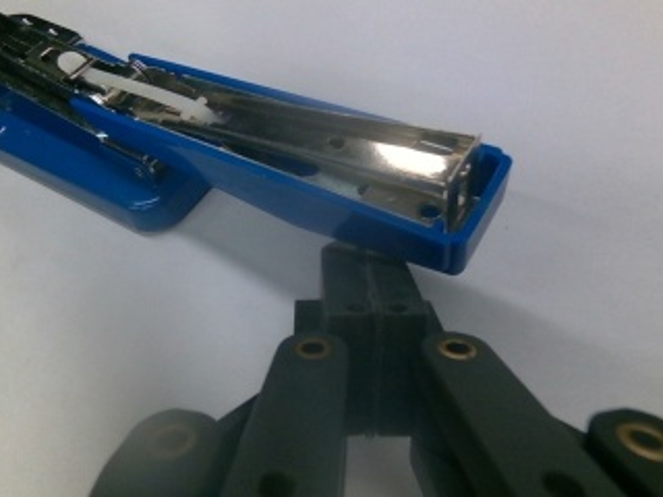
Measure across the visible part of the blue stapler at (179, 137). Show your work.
True size: about 4.7 cm
Edge pixels: (154, 231), (197, 71)
Apparent size = sqrt((197 - 154)^2 + (231 - 71)^2) = 166 px
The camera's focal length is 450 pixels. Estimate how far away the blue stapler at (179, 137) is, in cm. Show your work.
Depth = focal length * true size / apparent size = 450 * 4.7 / 166 = 12.7 cm
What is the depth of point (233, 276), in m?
0.12
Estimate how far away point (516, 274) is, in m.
0.12
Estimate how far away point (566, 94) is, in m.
0.15
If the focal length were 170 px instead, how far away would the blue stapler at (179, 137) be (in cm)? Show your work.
Depth = focal length * true size / apparent size = 170 * 4.7 / 166 = 4.8 cm
